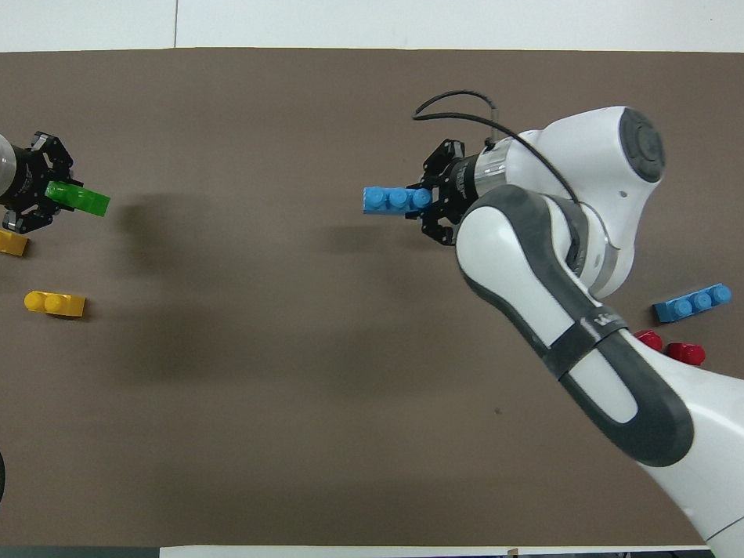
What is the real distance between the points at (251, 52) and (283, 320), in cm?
44.8
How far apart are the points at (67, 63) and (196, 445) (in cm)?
67.5
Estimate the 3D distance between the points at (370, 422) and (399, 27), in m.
0.657
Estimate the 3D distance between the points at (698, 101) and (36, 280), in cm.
111.5
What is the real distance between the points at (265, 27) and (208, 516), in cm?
79.6
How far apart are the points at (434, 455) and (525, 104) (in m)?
0.586
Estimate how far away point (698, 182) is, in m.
0.878
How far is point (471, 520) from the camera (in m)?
0.816
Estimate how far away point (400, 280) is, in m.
0.854
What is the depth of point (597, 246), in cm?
47.3
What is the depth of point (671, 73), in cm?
89.3
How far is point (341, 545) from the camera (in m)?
0.813
